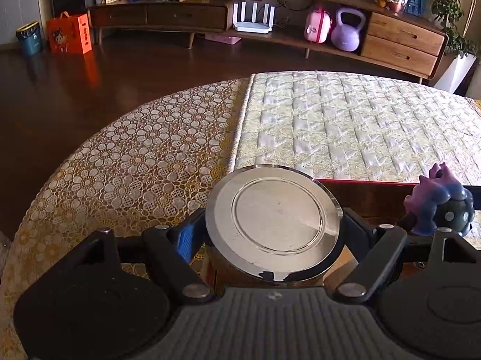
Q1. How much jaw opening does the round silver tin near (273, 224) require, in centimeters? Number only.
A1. 6.6

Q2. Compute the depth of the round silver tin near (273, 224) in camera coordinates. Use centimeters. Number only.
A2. 12.2

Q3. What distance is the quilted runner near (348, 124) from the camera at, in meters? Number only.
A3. 0.367

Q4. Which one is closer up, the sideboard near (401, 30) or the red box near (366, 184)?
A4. red box

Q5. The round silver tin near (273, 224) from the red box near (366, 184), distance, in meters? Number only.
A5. 0.109

